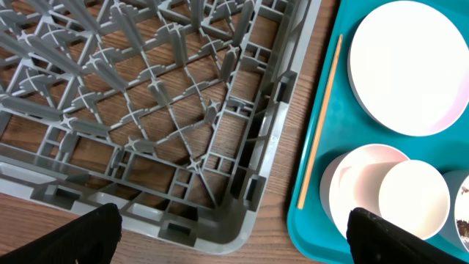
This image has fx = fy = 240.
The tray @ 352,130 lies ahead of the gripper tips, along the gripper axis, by 21.7 centimetres.
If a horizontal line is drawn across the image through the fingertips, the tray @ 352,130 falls above it.
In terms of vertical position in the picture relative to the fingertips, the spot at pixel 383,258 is further down.
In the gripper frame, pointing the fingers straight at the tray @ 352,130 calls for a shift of 15.8 centimetres to the right and 6.6 centimetres down.
